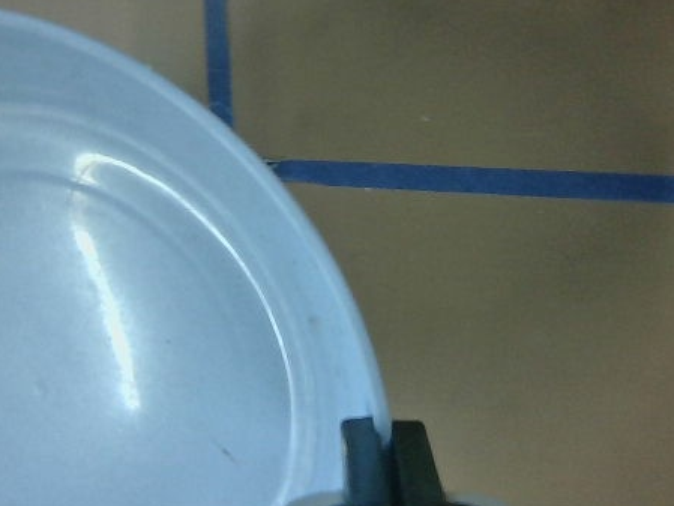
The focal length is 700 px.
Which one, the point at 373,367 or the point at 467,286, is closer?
the point at 373,367

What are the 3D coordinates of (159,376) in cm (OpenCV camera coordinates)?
(-4.7, 3.3, 18.8)

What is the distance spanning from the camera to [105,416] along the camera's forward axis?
192mm

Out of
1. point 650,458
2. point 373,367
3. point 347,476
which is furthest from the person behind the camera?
point 650,458

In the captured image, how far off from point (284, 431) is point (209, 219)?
5.9cm

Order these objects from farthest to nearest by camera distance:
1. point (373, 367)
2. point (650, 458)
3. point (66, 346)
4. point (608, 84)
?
point (650, 458), point (608, 84), point (66, 346), point (373, 367)

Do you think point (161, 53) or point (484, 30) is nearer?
point (484, 30)

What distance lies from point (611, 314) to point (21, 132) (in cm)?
20.7

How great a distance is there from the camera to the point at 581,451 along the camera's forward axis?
275 mm

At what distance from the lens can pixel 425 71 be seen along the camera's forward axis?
0.256 metres

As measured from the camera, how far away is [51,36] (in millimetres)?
160

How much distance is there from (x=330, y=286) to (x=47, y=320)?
8.6 cm

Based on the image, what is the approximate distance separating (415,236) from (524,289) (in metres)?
0.046

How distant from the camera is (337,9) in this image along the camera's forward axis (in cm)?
25.8

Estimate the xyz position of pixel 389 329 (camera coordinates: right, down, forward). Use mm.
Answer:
(21, 31, 282)

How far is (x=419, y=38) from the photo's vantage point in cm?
25.4

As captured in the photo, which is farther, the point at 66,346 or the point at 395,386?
the point at 395,386

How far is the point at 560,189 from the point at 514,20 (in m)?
0.063

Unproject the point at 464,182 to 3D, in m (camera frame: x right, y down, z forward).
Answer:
(0.048, -0.027, 0.262)

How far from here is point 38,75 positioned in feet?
0.543

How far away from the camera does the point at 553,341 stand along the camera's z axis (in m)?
0.268

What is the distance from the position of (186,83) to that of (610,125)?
0.533 ft

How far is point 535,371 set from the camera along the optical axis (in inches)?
10.72
